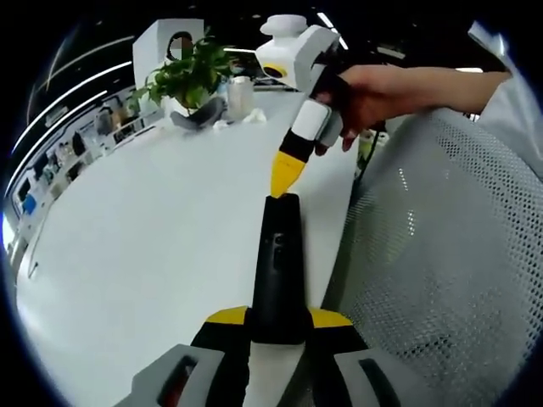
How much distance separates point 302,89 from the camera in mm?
158

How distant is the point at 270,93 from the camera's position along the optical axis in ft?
3.375

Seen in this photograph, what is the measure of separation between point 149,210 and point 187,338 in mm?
187

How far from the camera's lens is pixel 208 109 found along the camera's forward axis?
0.467m

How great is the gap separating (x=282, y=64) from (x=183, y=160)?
27.0cm

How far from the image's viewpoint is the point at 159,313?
0.372ft

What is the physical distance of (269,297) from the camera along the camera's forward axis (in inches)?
4.60

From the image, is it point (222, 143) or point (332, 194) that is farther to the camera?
point (222, 143)

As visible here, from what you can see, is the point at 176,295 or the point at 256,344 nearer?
the point at 256,344

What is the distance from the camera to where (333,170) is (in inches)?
10.18

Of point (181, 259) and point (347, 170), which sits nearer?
point (181, 259)

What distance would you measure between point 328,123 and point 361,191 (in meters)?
0.134

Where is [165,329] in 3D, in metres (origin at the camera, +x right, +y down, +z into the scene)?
(-0.095, 0.091, 0.104)

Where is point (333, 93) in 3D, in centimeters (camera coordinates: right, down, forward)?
(4.2, -10.0, 11.3)

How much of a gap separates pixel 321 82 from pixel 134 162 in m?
0.497

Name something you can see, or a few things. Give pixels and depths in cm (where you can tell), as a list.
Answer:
- potted plant [182, 76]
- long black remote control [275, 271]: 13.0 cm
- clear bottle [240, 95]
- white table [144, 220]: 19.2 cm

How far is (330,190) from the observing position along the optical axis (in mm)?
223

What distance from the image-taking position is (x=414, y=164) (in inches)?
5.59
